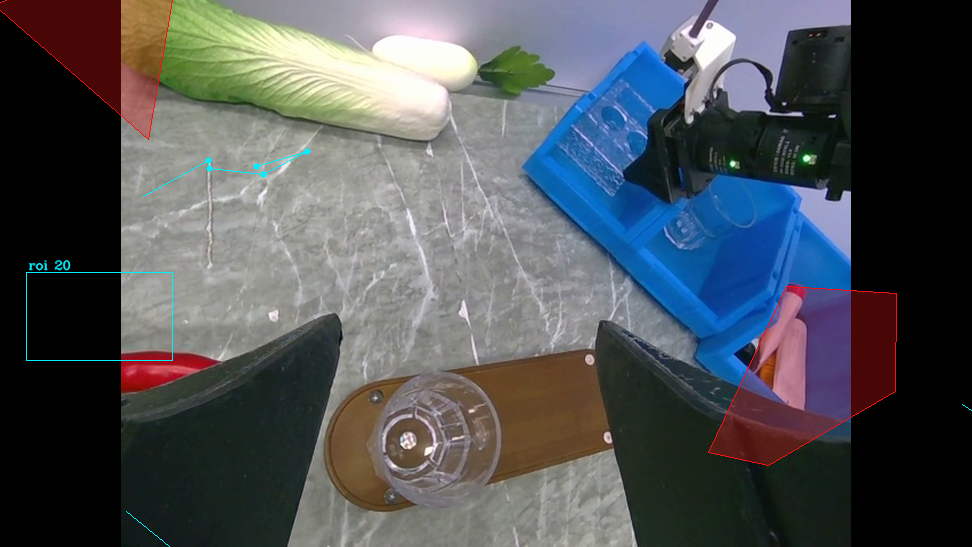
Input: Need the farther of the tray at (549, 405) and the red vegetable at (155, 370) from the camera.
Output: The tray.
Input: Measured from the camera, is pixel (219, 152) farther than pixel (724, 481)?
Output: Yes.
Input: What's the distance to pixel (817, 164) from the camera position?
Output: 34.8 centimeters.
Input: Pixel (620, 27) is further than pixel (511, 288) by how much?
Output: 8.4 centimeters.
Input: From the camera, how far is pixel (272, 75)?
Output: 40.0 centimeters.
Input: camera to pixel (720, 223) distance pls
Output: 60.2 centimeters.
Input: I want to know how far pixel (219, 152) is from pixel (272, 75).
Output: 8.8 centimeters.
